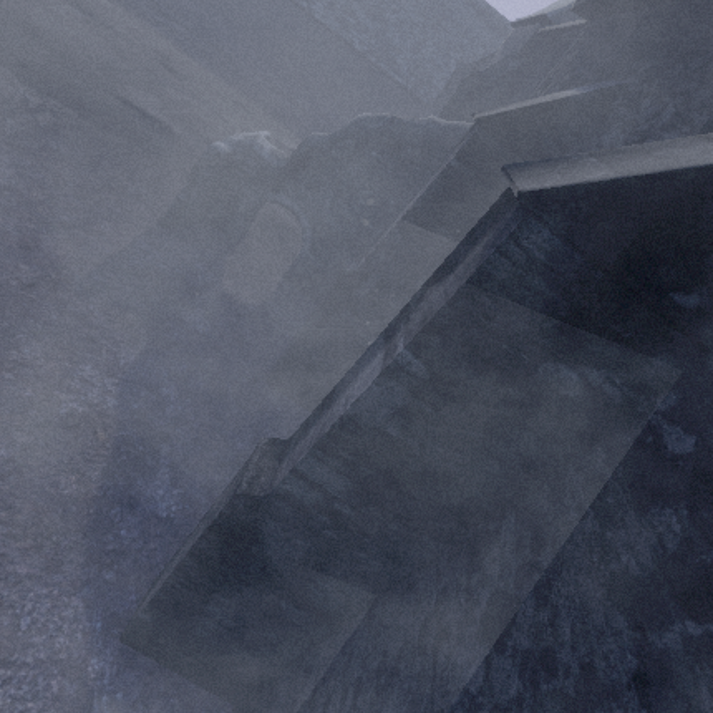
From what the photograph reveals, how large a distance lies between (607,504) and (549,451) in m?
0.48

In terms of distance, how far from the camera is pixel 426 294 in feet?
9.93

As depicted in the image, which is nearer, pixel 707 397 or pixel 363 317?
pixel 707 397

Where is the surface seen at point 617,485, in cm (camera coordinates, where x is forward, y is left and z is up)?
(254, -120, -59)

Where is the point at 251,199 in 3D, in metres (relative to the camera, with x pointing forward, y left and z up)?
(10.48, 2.14, 3.16)

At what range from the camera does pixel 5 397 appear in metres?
5.45

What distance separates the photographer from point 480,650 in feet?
8.72

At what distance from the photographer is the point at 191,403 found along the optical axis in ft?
23.1

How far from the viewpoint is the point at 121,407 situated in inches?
248

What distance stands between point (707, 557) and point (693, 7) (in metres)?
5.78

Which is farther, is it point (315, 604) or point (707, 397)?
point (315, 604)

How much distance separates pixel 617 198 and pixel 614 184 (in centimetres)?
6

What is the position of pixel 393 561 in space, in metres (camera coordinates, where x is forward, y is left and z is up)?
(3.60, -0.24, -1.36)

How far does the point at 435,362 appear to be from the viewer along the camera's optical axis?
2.79 metres

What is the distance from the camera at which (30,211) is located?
7.73m

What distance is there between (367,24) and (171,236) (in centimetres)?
2658

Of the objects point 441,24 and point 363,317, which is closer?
point 363,317

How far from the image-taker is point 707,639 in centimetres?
183

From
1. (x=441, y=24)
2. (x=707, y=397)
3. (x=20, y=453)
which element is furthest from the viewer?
(x=441, y=24)

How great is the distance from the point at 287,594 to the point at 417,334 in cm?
237

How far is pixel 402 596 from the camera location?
139 inches

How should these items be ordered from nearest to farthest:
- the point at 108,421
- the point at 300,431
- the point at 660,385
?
the point at 660,385 < the point at 300,431 < the point at 108,421

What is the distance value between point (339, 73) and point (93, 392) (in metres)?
29.4
